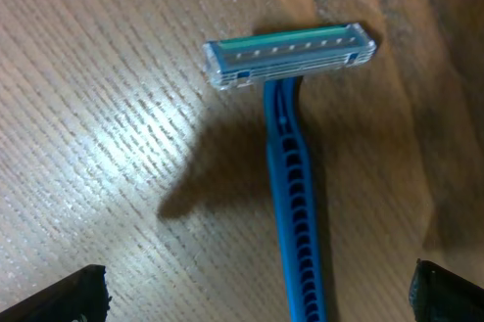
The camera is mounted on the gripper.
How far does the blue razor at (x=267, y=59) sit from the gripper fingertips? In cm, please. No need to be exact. 6
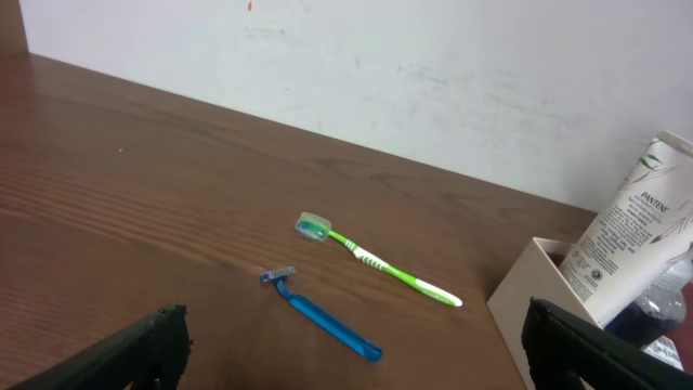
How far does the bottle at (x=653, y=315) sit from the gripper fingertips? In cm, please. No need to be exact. 29
